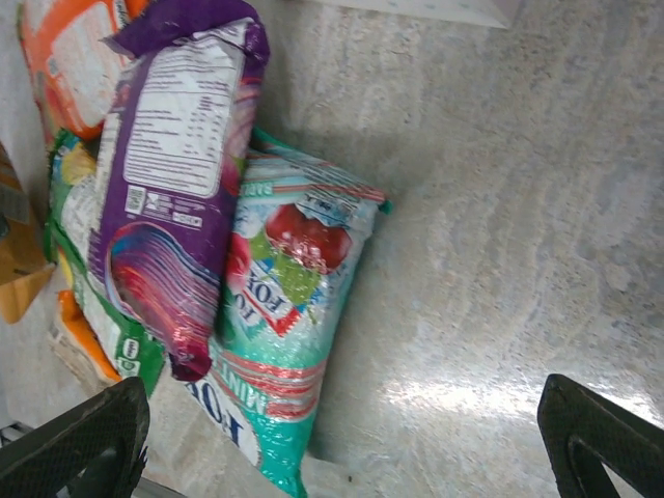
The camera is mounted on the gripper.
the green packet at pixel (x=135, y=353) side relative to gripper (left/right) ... left
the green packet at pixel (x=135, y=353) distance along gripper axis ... 15cm
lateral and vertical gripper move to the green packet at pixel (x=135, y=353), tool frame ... left: 15cm, then down: 12cm
